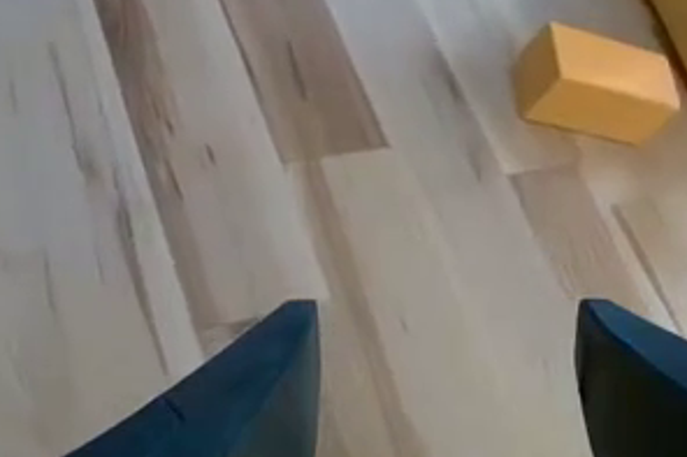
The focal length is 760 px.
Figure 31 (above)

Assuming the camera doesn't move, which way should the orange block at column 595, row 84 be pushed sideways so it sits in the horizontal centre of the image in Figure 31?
left
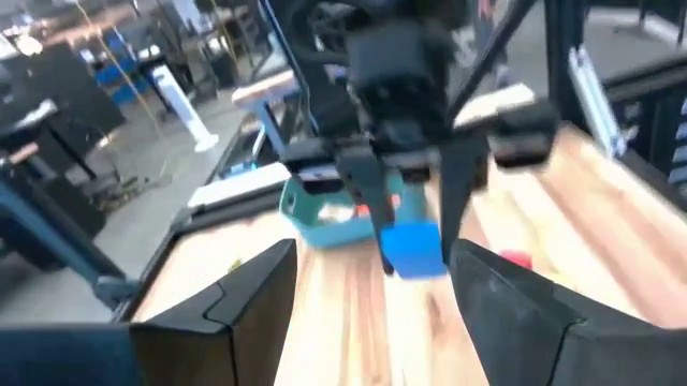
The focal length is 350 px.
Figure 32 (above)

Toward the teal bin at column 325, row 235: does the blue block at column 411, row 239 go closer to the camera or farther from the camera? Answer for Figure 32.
farther
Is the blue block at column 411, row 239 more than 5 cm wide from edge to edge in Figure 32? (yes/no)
no
